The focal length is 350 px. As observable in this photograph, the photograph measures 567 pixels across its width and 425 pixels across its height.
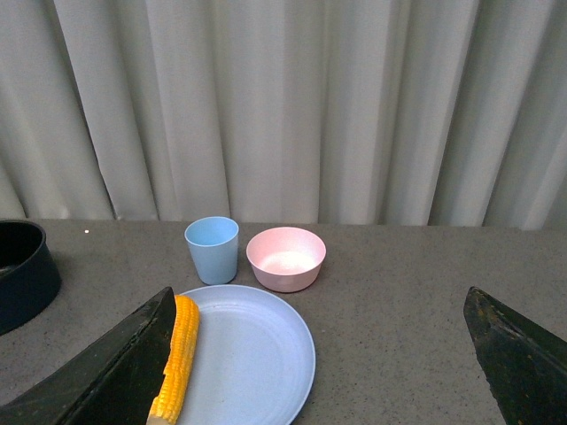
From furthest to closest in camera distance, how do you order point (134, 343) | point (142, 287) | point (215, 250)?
point (142, 287) > point (215, 250) > point (134, 343)

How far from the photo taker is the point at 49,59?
0.544 meters

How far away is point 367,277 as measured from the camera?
1.797 feet

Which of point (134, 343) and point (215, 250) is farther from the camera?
point (215, 250)

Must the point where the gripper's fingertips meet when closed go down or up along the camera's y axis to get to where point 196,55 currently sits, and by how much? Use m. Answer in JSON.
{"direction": "up", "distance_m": 0.265}

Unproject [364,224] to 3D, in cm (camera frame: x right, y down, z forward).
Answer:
(15.8, 1.5, 69.2)

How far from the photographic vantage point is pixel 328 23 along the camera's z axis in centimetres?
53.7

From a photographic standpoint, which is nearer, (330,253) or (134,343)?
(134,343)

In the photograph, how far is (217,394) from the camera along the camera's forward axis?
379 mm

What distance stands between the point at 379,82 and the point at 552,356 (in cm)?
54.4

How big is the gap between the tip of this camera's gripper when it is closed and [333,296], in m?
0.428

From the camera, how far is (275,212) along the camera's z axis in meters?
0.682

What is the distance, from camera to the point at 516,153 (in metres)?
0.628

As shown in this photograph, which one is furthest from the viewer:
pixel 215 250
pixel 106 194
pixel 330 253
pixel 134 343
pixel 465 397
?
pixel 106 194

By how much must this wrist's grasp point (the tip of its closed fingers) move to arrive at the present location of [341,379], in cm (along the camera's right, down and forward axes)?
(5.7, 16.2, 29.7)

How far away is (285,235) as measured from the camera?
23.11 inches

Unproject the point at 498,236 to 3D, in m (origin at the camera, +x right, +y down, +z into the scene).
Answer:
(0.394, 0.037, 0.644)

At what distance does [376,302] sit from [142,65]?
0.515m

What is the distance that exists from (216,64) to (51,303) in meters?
0.437

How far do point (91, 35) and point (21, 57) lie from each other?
0.127 metres

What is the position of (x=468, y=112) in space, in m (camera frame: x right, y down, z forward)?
(0.315, -0.178, 0.600)

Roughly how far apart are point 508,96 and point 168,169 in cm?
58.6

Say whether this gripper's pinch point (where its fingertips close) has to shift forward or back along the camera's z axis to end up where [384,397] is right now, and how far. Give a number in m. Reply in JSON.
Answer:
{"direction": "forward", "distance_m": 0.278}

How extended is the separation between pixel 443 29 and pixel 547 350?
22.44 inches

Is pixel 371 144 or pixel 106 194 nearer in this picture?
pixel 371 144

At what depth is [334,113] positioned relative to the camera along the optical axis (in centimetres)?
60.6

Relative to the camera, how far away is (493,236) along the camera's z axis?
0.644 meters
